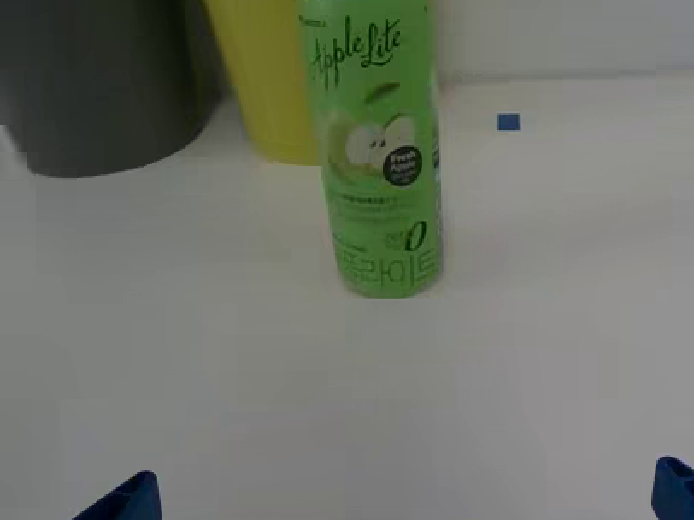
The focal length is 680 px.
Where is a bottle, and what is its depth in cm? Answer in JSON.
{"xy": [366, 24], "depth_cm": 28.9}
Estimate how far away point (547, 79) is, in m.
0.664
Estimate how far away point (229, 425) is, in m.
0.303
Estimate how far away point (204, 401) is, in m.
0.318
